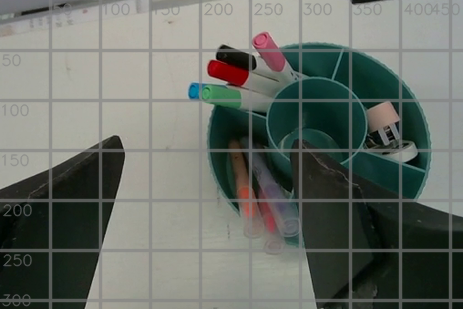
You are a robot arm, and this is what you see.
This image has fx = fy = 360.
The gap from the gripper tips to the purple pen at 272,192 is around 89 millimeters.
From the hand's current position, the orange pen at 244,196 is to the right.
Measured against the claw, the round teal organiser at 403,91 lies right.
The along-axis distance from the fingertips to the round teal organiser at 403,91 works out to 85 millimeters.
